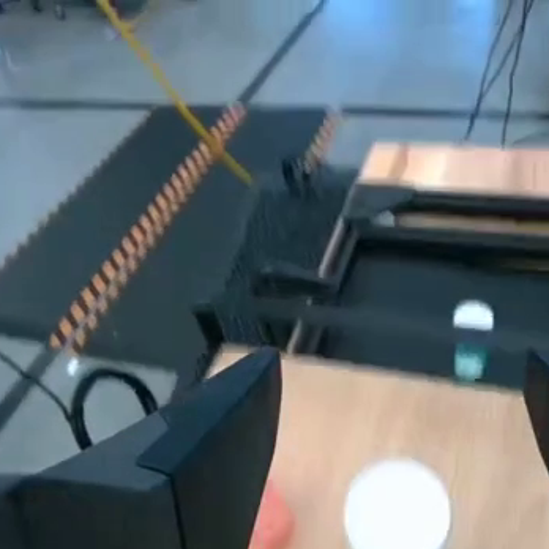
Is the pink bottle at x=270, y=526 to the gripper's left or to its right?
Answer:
left
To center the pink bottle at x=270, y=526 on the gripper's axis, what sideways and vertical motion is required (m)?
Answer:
0.039 m left, 0.084 m down
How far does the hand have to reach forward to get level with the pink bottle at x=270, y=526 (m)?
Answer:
0.043 m
